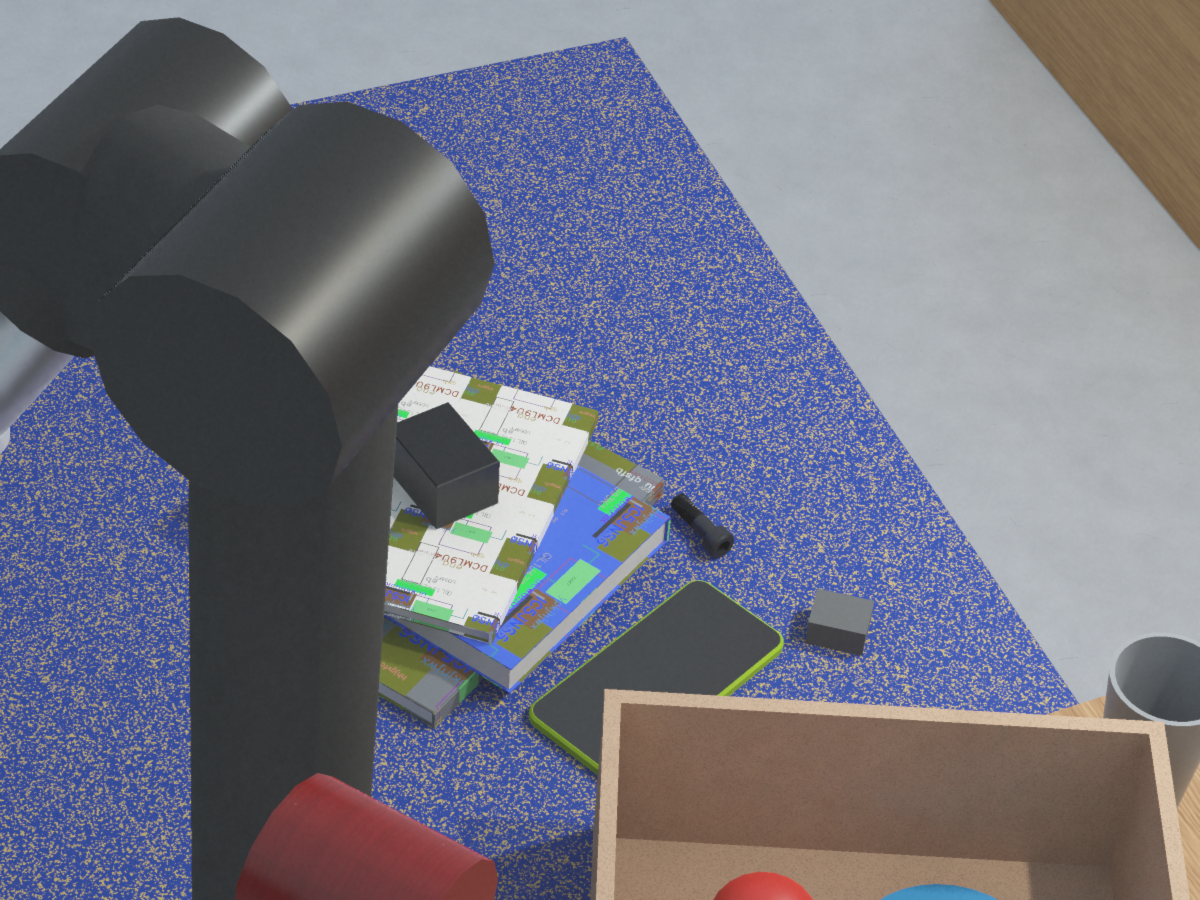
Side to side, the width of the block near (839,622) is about 0.04 metres.
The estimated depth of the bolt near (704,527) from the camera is 1.71 metres.
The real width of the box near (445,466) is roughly 0.07 metres.
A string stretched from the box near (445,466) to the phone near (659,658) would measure 0.17 metres.
